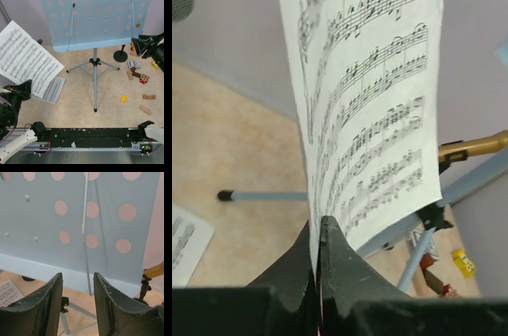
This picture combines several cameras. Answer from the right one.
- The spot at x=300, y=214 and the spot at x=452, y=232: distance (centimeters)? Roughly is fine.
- around 54 cm
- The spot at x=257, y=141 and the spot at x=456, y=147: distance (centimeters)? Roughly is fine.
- around 40 cm
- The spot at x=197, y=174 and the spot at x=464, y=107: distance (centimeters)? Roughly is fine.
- around 66 cm
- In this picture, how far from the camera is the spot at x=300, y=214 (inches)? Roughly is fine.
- around 27 in
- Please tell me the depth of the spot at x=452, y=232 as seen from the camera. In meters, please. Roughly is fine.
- around 1.06 m
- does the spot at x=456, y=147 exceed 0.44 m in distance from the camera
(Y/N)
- Y
